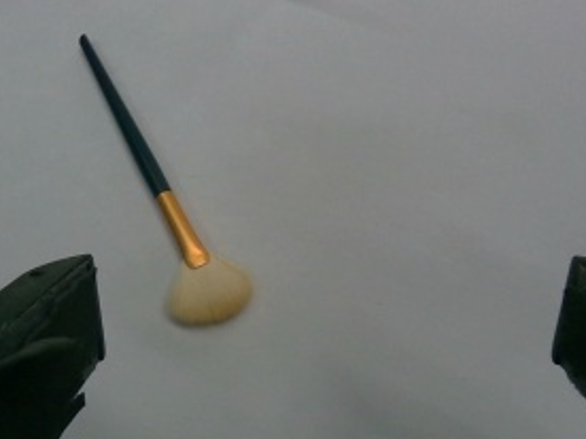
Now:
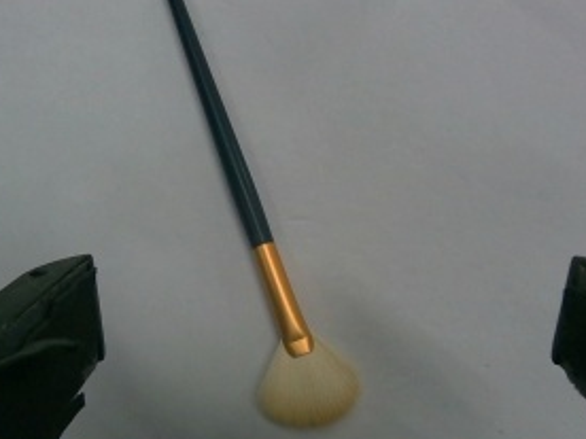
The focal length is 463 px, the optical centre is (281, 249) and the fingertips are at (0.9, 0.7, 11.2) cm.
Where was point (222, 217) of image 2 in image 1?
[131, 183]
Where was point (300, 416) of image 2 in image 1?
[201, 314]
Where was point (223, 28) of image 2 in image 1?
[128, 66]
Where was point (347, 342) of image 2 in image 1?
[243, 258]
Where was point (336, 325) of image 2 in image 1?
[232, 247]
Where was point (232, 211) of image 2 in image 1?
[138, 177]
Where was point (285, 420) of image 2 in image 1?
[190, 321]
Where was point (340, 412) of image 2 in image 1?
[237, 307]
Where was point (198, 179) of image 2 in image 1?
[111, 162]
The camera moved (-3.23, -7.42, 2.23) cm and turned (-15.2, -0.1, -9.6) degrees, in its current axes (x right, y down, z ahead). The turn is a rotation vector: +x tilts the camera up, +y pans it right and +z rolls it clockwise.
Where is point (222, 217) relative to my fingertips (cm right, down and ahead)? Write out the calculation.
Same point in image 1: (131, 183)
Lens distortion: small
Without the rotation = (131, 183) rotated by (15.2, 0.1, 9.6) degrees = (144, 23)
Shift in y = 23 − 217 = -194 px
Pixels from centre = 23 − 249 = -226 px
Depth = (focal length × move down − pixels from centre × move ahead) / shift = (463 × (-7.42) − (-226) × 2.23) / (-194) = (-3435.46 − (-503.98)) / (-194) = -2931.48 / (-194) = 15.1 cm
Right of the camera = (x − centre x) × depth / focal length = (222 − 281) × 15.1 / 463 = -1.9 cm
Down from the camera = (y − centre y) × depth / focal length = (217 − 249) × 15.1 / 463 = -1.0 cm
From the fingertips = (right, down, depth) − fingertips = (-1.9, -1.0, 15.1) − (0.9, 0.7, 11.2) = (-2.8, -1.7, 3.9) cm
Would closing now pinch that exact spot? no
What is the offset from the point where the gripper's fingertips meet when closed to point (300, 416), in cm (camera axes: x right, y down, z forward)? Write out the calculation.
Same point in image 1: (201, 314)
Lens distortion: small
Without the rotation = (201, 314) rotated by (15.2, 0.1, 9.6) degrees = (202, 177)
Shift in y = 177 − 416 = -239 px
Pixels from centre = 177 − 249 = -72 px
Depth = (focal length × move down − pixels from centre × move ahead) / shift = (463 × (-7.42) − (-72) × 2.23) / (-239) = (-3435.46 − (-160.56)) / (-239) = -3274.9 / (-239) = 13.7 cm
Right of the camera = (x − centre x) × depth / focal length = (300 − 281) × 13.7 / 463 = 0.6 cm
Down from the camera = (y − centre y) × depth / focal length = (416 − 249) × 13.7 / 463 = 4.9 cm
From the fingertips = (right, down, depth) − fingertips = (0.6, 4.9, 13.7) − (0.9, 0.7, 11.2) = (-0.3, 4.2, 2.5) cm
Would closing now pinch that exact spot? no
